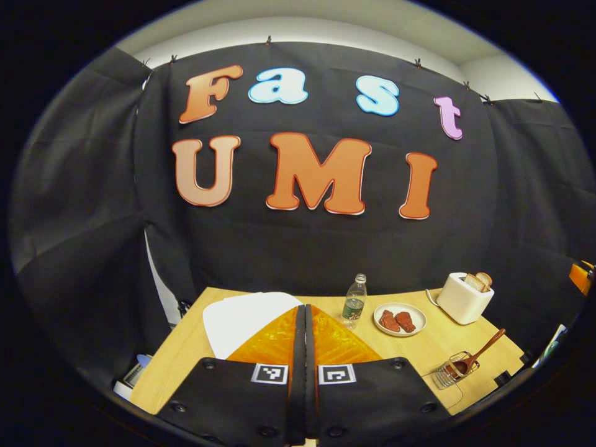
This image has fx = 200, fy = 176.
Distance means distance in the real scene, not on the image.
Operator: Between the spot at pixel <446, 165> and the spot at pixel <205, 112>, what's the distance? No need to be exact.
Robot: 1060 millimeters.
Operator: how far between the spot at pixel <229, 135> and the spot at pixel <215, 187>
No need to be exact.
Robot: 241 millimeters.
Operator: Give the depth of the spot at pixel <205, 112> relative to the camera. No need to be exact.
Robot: 644 millimeters.
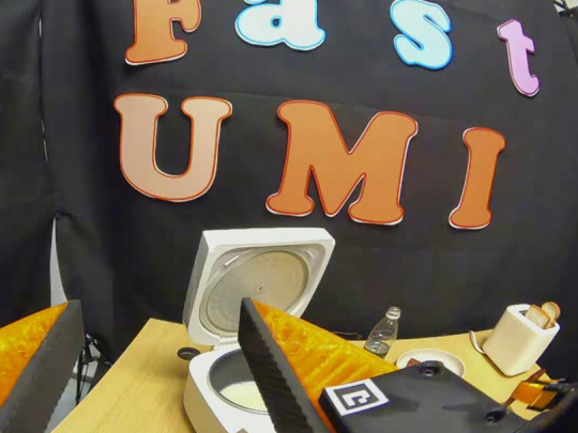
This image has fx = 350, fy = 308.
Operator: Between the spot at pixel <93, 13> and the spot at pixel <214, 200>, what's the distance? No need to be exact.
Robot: 740 millimeters.
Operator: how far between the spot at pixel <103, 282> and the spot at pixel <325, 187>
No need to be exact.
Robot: 783 millimeters.
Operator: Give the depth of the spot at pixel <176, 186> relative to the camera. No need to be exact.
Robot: 864 millimeters.
